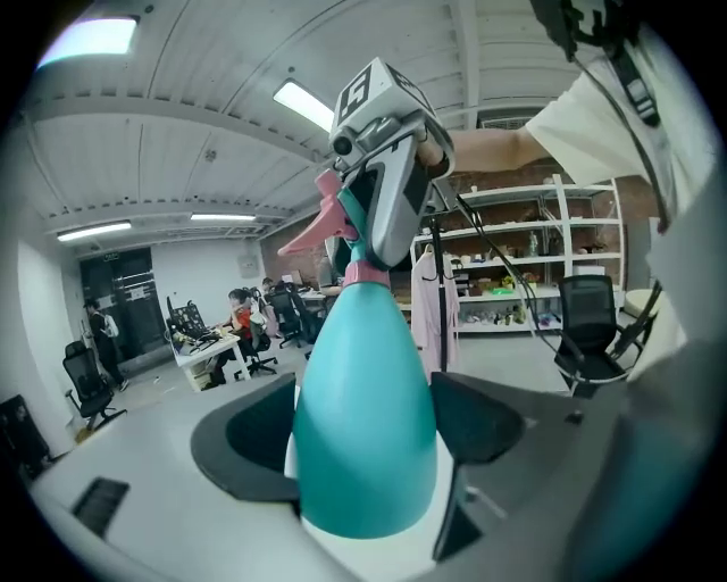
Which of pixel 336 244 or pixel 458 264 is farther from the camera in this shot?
pixel 458 264

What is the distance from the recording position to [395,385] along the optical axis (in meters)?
0.061

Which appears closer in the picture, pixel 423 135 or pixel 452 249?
pixel 423 135

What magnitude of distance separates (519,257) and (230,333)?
3685mm

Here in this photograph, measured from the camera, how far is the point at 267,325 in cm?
207.2

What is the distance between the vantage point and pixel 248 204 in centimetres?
307.2

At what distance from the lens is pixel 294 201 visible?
3.577 m

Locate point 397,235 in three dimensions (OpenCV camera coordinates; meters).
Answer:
(0.020, -0.031, 0.094)

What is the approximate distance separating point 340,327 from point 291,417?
0.050m

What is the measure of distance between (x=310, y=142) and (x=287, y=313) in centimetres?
261.0

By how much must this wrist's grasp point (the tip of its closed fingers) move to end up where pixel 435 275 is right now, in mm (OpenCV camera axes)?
(541, -165, 1108)

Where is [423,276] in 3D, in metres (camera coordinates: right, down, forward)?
(0.444, -0.100, 1.204)

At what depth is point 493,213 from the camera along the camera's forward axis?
207.5 cm

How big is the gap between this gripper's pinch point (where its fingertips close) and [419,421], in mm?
54

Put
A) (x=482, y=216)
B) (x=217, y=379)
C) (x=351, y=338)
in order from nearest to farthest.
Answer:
1. (x=351, y=338)
2. (x=217, y=379)
3. (x=482, y=216)

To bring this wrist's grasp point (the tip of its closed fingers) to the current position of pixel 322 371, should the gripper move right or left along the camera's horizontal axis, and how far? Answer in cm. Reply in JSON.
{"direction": "left", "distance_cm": 2.4}

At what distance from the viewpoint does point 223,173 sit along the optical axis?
185.6cm

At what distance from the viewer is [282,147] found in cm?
159.2

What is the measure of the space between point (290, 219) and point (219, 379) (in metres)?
3.729

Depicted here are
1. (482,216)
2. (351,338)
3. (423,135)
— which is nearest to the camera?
(351,338)

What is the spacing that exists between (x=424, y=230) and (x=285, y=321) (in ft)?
8.757

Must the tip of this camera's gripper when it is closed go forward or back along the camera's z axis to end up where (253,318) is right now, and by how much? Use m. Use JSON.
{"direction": "forward", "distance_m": 1.779}

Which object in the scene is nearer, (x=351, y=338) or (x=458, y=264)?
(x=351, y=338)

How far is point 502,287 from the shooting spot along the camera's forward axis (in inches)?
82.24

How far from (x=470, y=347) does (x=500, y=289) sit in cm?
92.2

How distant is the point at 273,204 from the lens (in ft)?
11.219

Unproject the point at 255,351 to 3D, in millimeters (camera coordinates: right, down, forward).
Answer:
(-1366, 784, 1921)
